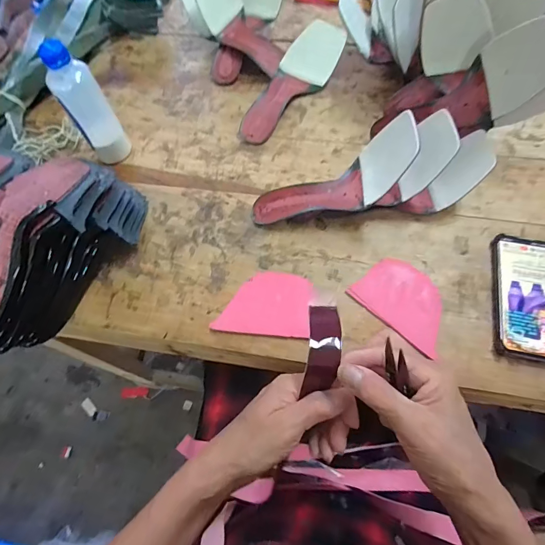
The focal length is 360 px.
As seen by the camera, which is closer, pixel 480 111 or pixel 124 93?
pixel 480 111

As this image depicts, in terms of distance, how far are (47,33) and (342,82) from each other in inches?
22.20

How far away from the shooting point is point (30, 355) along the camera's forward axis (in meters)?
1.11

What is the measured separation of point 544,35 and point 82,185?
0.54 metres

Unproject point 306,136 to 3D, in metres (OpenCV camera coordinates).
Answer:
(0.056, -0.225, 0.587)

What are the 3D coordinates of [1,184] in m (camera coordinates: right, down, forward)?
(-0.309, -0.100, 0.405)

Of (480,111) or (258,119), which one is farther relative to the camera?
(258,119)

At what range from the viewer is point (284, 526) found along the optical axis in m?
0.39

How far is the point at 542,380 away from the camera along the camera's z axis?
16.13 inches

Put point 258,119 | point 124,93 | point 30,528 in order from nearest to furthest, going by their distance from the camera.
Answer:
point 258,119 < point 124,93 < point 30,528

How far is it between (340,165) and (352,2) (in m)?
0.29

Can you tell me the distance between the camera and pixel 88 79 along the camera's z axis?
0.49 metres

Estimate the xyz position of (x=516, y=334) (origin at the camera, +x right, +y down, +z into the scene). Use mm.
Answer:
(290, 74, 422)

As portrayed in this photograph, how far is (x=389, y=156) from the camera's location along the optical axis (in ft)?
1.44

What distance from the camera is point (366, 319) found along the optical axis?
442 mm

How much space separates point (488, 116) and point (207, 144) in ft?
1.37

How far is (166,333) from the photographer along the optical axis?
0.45 m

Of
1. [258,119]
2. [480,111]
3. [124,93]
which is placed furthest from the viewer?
[124,93]

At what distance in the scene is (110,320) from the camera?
18.06 inches

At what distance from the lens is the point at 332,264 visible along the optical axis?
0.48 meters

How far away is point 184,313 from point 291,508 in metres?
0.26

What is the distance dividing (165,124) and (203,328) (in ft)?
1.24

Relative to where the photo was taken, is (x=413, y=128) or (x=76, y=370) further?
(x=76, y=370)
